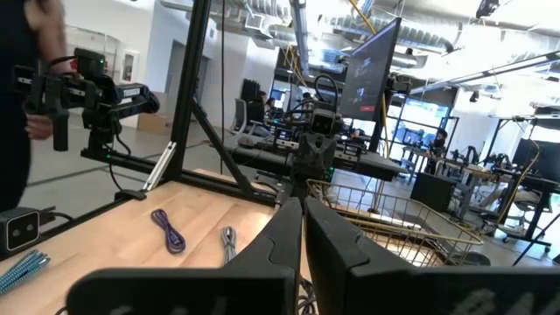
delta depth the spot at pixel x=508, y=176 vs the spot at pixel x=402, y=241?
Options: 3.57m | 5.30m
3.57m
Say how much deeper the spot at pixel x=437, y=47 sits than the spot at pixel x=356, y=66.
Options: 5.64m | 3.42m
3.42m
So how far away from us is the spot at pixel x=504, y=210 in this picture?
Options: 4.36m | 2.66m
4.36m
